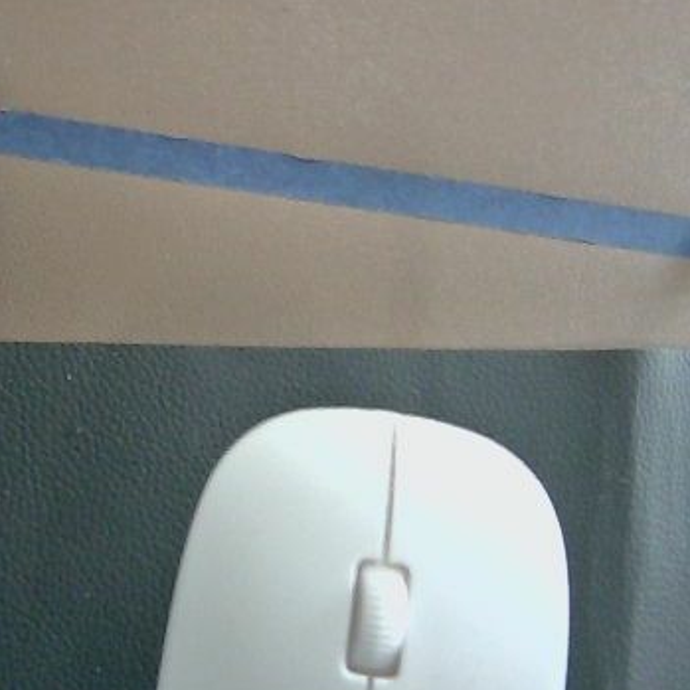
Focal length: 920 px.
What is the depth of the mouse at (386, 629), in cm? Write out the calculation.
True span ≈ 5.7 cm
Opposite edges: (168, 618), (566, 639)
Apparent span = √((566 − 168)² + (639 − 618)²) = 399 px
Distance = focal length × true span / apparent span = 920 × 5.7 / 399 = 13.1 cm
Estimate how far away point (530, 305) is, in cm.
20.7
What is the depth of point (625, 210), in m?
0.216
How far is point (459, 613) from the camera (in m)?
0.126
